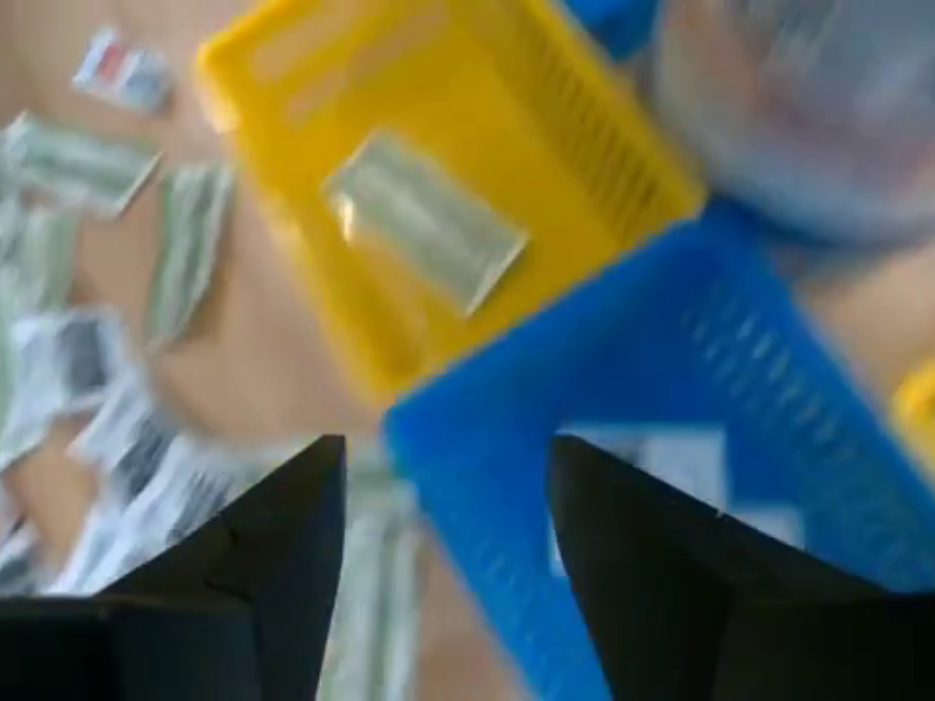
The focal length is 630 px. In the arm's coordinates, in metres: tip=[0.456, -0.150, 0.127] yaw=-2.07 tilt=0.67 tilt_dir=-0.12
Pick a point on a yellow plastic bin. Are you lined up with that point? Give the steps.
Yellow plastic bin: at (476, 76)
Going straight down, the gripper lands at: (522, 486)
Error right in the picture ~ -0.010 m
Error up in the picture ~ 0.167 m
Picture right, in the arm's axes = (cos(yaw), sin(yaw)) = (cos(-2.07), sin(-2.07)) = (-0.479, -0.878)
Picture up, in the arm's axes = (-sin(yaw), cos(yaw)) = (0.878, -0.479)
Move = error right * picture right + error up * picture up = -0.010 * (-0.479, -0.878) + 0.167 * (0.878, -0.479) = (0.151, -0.071) m
Target = tip + move = (0.456, -0.150) + (0.151, -0.071) = (0.607, -0.221) m
Length of the move = sqrt(0.151**2 + (-0.071)**2) = 0.167 m
Lined up (within 0.02 m)? 0.167 >= 0.02, so no
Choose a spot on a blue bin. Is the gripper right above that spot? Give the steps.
Blue bin: at (676, 343)
Going straight down, the gripper lands at: (522, 486)
Error right in the picture ~ 0.056 m
Error up in the picture ~ 0.049 m
Picture right, in the arm's axes = (cos(yaw), sin(yaw)) = (cos(-2.07), sin(-2.07)) = (-0.479, -0.878)
Picture up, in the arm's axes = (-sin(yaw), cos(yaw)) = (0.878, -0.479)
Move = error right * picture right + error up * picture up = 0.056 * (-0.479, -0.878) + 0.049 * (0.878, -0.479) = (0.016, -0.073) m
Target = tip + move = (0.456, -0.150) + (0.016, -0.073) = (0.472, -0.223) m
Length of the move = sqrt(0.016**2 + (-0.073)**2) = 0.075 m
Lined up (within 0.02 m)? 0.075 >= 0.02, so no
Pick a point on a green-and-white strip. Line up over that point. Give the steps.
Green-and-white strip: at (199, 184)
Going straight down, the gripper lands at: (522, 486)
Error right in the picture ~ -0.135 m
Error up in the picture ~ 0.133 m
Picture right, in the arm's axes = (cos(yaw), sin(yaw)) = (cos(-2.07), sin(-2.07)) = (-0.479, -0.878)
Picture up, in the arm's axes = (-sin(yaw), cos(yaw)) = (0.878, -0.479)
Move = error right * picture right + error up * picture up = -0.135 * (-0.479, -0.878) + 0.133 * (0.878, -0.479) = (0.181, 0.055) m
Target = tip + move = (0.456, -0.150) + (0.181, 0.055) = (0.637, -0.095) m
Length of the move = sqrt(0.181**2 + 0.055**2) = 0.189 m
Lined up before the move (within 0.02 m)? 0.189 >= 0.02, so no
